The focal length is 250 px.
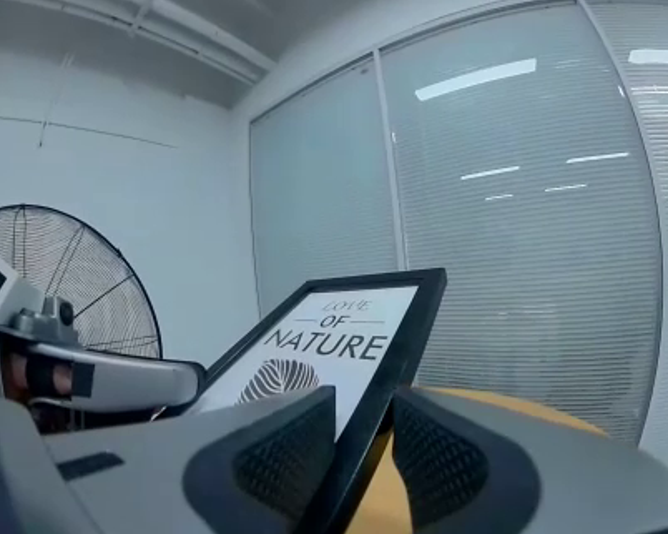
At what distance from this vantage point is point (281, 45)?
155.1 centimetres

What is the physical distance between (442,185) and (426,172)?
10.1cm

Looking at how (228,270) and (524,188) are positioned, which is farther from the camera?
(228,270)

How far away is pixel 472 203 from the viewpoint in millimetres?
930

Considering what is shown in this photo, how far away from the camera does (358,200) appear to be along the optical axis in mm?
1248

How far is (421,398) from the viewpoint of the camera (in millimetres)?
90

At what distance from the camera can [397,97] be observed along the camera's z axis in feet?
3.564

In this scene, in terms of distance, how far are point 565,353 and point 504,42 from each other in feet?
4.585

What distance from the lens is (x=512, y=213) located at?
32.91 inches

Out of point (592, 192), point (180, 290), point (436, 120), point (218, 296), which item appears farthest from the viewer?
point (218, 296)

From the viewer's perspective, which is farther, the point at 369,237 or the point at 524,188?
the point at 369,237

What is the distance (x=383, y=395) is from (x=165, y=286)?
171.6 centimetres

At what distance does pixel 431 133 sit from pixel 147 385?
1.242m

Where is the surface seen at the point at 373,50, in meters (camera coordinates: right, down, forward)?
(0.190, -1.204, 1.121)

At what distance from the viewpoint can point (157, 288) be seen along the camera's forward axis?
1.405 m

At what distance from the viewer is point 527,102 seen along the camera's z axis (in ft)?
2.442

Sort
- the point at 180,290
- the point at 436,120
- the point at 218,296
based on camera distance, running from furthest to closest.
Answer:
the point at 218,296
the point at 180,290
the point at 436,120

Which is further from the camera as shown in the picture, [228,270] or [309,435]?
[228,270]

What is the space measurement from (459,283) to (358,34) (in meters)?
1.554

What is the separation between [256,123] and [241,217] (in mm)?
709

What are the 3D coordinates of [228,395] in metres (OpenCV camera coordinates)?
(-0.069, 0.083, 0.150)

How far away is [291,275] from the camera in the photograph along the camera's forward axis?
5.023 feet

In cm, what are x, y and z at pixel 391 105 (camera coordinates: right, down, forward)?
(27.6, -81.8, 111.2)
